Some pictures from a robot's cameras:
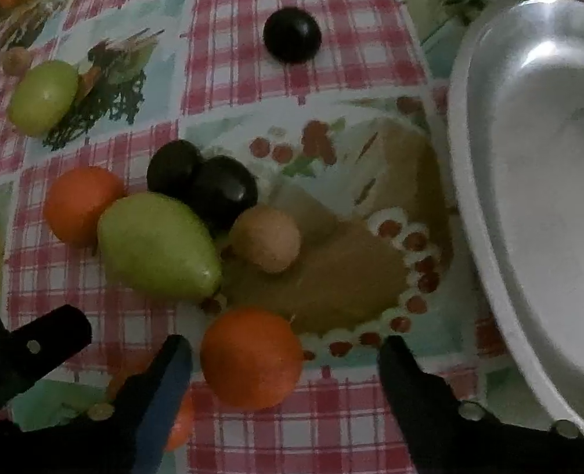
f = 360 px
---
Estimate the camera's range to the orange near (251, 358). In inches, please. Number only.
4.2
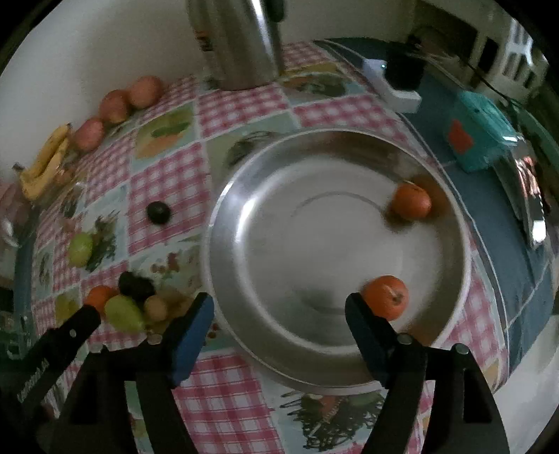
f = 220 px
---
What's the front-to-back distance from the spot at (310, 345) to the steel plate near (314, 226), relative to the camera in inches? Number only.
1.5
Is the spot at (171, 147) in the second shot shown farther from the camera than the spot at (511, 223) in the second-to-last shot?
Yes
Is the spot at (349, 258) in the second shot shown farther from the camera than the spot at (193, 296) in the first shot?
Yes
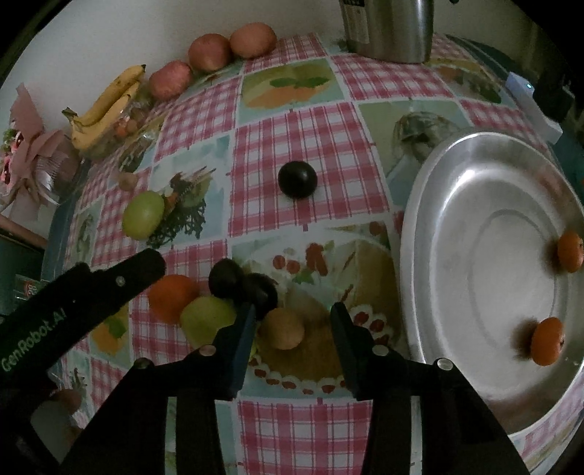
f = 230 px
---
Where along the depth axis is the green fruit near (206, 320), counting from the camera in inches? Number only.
4.8
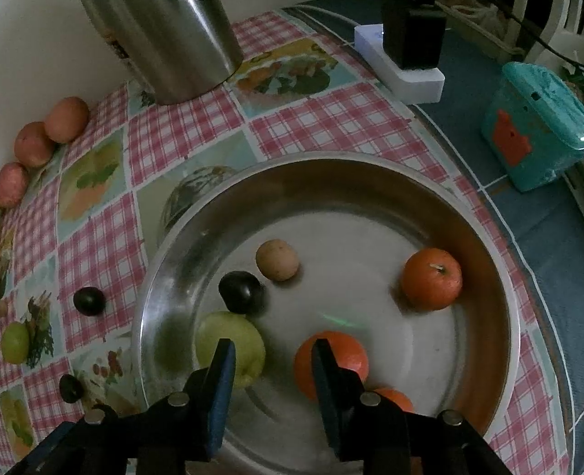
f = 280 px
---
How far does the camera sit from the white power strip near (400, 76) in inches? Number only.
7.9
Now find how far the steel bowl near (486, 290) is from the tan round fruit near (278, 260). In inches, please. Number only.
5.0
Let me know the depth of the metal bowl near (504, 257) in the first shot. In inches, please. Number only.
4.9
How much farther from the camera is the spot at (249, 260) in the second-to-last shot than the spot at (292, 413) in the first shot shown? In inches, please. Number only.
1.3
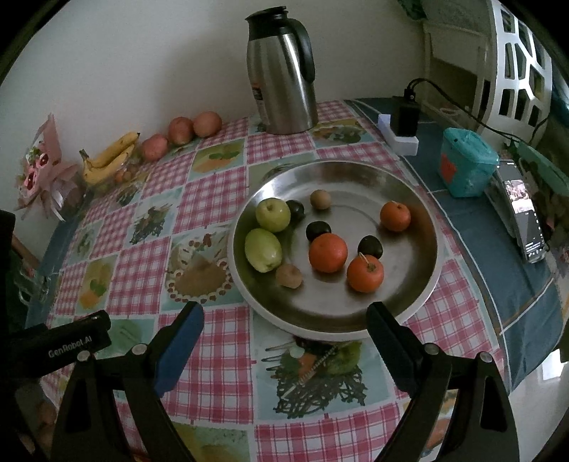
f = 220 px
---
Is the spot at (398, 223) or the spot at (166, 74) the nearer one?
spot at (398, 223)
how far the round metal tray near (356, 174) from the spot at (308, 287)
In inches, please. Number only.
6.6
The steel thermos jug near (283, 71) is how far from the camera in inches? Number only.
12.0
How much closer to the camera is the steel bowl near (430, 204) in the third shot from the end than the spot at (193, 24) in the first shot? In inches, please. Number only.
2.4
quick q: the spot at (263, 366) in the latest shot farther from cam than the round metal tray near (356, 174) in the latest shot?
No
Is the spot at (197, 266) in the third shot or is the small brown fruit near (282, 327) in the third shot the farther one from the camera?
spot at (197, 266) in the third shot
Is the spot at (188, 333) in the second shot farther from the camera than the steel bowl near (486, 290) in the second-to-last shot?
No
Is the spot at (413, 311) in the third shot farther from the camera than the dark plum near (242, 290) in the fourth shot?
No
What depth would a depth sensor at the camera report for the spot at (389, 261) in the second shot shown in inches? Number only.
6.9
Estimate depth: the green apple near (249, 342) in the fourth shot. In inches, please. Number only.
5.8
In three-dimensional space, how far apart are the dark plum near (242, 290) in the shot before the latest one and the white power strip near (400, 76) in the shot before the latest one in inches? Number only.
8.5
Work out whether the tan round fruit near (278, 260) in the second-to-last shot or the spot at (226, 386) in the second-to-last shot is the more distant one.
tan round fruit near (278, 260) in the second-to-last shot
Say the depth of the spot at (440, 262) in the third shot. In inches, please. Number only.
4.9
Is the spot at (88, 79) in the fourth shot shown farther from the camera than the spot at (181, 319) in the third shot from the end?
Yes
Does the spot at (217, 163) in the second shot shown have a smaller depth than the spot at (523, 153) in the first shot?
No
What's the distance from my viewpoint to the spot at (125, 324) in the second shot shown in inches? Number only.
6.1
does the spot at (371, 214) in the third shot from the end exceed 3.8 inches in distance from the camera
Yes
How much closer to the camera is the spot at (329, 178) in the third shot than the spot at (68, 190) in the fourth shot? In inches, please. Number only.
3.8
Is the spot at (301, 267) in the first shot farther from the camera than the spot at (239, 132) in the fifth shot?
No
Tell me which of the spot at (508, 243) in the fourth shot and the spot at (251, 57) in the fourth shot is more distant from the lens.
spot at (251, 57) in the fourth shot
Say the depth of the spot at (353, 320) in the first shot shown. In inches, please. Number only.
5.3
